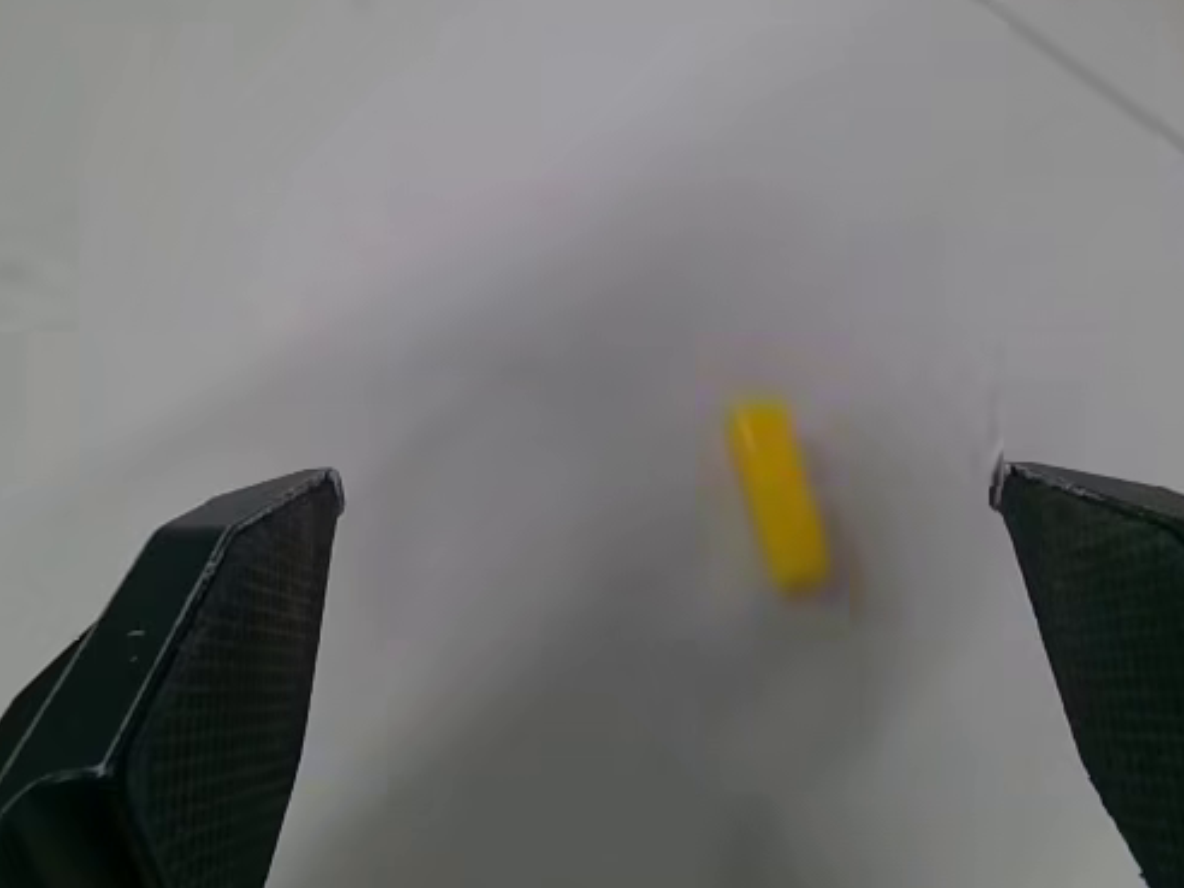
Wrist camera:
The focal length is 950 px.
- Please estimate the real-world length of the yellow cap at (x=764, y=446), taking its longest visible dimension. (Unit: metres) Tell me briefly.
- The actual length of the yellow cap at (x=764, y=446) is close to 0.038 m.
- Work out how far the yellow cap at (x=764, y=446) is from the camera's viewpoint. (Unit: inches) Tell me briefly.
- Relative to the camera, the yellow cap at (x=764, y=446) sits at a depth of 7.1 in.
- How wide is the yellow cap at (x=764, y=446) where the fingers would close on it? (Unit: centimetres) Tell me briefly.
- The real-world width of the yellow cap at (x=764, y=446) is close to 1.2 cm.
